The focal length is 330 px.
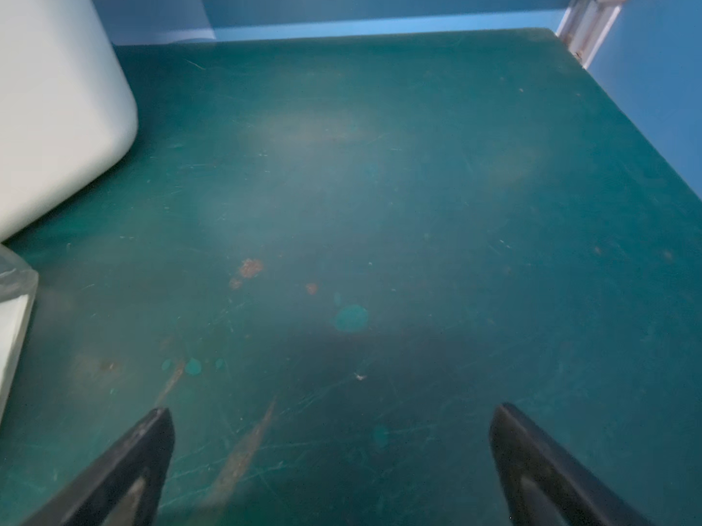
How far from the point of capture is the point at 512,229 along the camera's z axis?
220mm

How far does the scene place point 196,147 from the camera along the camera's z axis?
0.836 ft

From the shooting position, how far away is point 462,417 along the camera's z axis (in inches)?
6.39

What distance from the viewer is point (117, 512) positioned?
79 millimetres

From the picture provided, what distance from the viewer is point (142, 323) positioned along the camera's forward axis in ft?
0.583

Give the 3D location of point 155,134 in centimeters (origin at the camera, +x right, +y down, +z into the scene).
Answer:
(-17.0, -10.5, 26.2)

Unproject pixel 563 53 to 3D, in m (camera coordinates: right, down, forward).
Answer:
(0.216, -0.203, 0.340)

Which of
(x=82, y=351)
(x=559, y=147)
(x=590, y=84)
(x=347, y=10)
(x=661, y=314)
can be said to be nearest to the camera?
(x=82, y=351)

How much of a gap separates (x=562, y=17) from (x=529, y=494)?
460 millimetres

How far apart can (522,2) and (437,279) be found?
34.6 centimetres

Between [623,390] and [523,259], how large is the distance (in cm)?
7.3

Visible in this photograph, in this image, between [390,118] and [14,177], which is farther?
[390,118]

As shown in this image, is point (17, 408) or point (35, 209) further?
point (35, 209)

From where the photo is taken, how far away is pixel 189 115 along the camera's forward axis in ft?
0.910

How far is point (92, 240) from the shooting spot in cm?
20.4

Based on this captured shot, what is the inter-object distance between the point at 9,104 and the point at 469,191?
0.283 metres

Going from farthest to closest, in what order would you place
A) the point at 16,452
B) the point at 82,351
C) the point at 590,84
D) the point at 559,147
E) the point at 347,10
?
1. the point at 347,10
2. the point at 590,84
3. the point at 559,147
4. the point at 82,351
5. the point at 16,452

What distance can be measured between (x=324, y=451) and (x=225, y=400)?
0.053 metres

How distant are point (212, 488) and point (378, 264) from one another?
0.133 m

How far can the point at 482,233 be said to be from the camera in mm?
218

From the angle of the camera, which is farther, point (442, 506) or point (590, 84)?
point (590, 84)

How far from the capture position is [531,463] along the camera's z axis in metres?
0.085

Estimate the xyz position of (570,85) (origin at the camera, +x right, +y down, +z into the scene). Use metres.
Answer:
(0.201, -0.155, 0.309)
